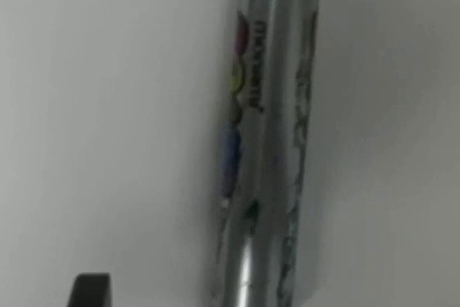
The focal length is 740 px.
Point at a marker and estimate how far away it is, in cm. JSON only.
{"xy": [263, 163], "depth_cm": 16.5}
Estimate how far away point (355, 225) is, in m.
0.188
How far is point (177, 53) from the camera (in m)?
0.175
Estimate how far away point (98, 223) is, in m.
0.191
